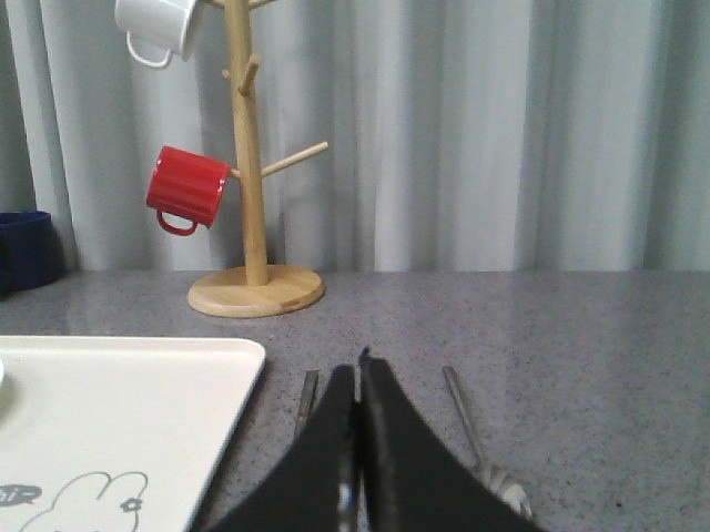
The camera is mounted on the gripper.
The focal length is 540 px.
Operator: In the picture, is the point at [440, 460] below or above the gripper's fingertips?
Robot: The point at [440, 460] appears below the gripper's fingertips in the picture.
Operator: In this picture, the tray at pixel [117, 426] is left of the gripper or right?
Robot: Hmm, left.
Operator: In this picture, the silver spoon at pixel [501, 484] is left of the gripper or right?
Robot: Hmm, right.
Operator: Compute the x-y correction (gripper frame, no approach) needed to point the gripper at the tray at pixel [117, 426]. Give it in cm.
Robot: You'd move 16.1cm left and 16.7cm down.
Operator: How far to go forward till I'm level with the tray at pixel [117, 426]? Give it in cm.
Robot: 20.5cm forward.
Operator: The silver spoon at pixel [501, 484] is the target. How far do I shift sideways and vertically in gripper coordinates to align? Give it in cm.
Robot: Move 7.8cm right and 15.3cm down.
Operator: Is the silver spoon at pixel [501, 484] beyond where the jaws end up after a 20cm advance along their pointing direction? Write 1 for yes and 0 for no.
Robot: 0
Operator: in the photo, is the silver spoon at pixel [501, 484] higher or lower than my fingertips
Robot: In the photo, the silver spoon at pixel [501, 484] appears lower than the fingertips.
